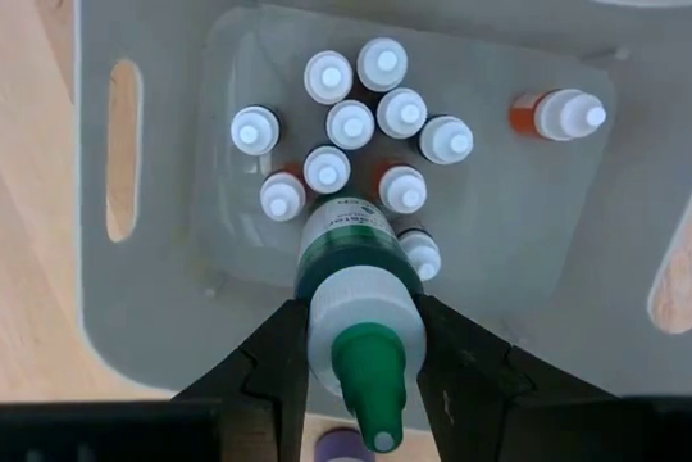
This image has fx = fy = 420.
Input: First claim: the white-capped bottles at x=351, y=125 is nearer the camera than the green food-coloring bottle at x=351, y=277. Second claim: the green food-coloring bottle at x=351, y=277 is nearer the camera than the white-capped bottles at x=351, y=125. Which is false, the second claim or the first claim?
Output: the first claim
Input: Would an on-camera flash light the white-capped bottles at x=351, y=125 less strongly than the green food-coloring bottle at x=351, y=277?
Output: yes
